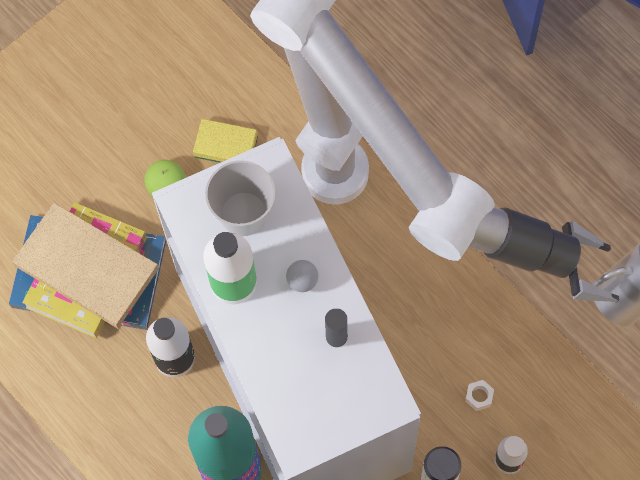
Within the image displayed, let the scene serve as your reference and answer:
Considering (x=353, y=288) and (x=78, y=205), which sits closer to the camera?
(x=353, y=288)

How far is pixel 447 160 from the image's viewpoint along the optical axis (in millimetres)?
3349

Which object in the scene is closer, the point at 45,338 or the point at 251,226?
the point at 251,226

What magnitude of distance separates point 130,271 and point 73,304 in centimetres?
10.0

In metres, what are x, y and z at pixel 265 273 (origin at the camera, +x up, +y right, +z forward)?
(-0.045, -0.073, 2.275)

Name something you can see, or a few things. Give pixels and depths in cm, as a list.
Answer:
- bottle (230,268): 214.7 cm
- cylinder (336,327): 216.5 cm

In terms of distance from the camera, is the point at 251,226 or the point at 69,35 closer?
the point at 251,226

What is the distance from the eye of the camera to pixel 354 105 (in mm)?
2205

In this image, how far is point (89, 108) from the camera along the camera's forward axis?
273.4 cm

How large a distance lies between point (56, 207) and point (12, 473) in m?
0.756

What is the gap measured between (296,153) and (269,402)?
0.597 meters

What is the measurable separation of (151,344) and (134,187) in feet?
1.050

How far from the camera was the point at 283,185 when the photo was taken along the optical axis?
7.599 ft

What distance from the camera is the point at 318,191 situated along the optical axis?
2.643 metres

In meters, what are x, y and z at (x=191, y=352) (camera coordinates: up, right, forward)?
(-0.167, -0.191, 2.542)

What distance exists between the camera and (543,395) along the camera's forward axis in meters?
2.565

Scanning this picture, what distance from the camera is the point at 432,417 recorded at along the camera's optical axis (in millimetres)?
2557

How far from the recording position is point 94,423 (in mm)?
2564
